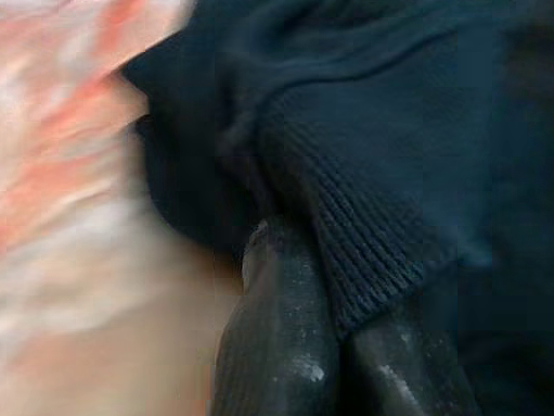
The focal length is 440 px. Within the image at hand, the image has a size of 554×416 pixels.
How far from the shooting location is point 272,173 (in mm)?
82

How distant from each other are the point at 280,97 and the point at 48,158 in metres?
0.196

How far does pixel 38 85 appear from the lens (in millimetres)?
284

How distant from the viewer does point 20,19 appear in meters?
0.344

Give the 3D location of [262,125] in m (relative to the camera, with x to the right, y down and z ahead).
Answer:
(-0.003, -0.016, 0.084)

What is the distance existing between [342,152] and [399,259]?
0.020 metres

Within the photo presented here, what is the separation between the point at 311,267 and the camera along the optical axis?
65 mm

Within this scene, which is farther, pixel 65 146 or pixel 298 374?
pixel 65 146

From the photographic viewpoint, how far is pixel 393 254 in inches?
2.40

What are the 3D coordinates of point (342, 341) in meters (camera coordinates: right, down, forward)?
(0.009, 0.018, 0.060)

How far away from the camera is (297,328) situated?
5.7 cm

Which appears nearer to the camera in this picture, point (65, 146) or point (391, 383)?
point (391, 383)

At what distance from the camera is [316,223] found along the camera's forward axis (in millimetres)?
67

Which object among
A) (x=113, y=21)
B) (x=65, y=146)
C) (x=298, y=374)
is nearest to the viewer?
(x=298, y=374)

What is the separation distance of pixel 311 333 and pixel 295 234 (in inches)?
0.65

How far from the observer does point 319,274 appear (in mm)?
64

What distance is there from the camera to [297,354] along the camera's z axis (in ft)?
0.181

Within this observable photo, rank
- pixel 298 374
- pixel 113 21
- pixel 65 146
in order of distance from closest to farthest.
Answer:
pixel 298 374
pixel 65 146
pixel 113 21

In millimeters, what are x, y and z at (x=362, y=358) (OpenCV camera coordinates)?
(11, 20, 57)

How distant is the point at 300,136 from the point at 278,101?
0.040ft

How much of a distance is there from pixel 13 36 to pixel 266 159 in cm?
33.5

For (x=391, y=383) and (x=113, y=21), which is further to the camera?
(x=113, y=21)
